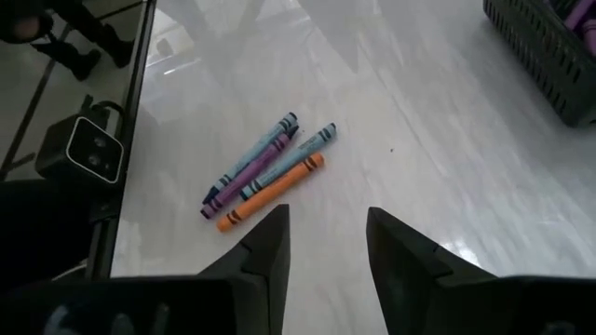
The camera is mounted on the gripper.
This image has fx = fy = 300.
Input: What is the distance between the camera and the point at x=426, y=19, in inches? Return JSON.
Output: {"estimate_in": 10.3}
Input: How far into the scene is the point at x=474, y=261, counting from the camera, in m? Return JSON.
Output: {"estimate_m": 0.152}
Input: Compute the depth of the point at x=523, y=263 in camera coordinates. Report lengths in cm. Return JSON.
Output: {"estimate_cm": 14.6}
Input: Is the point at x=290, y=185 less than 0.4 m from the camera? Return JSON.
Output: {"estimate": true}
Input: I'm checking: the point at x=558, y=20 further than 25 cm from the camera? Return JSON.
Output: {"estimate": false}
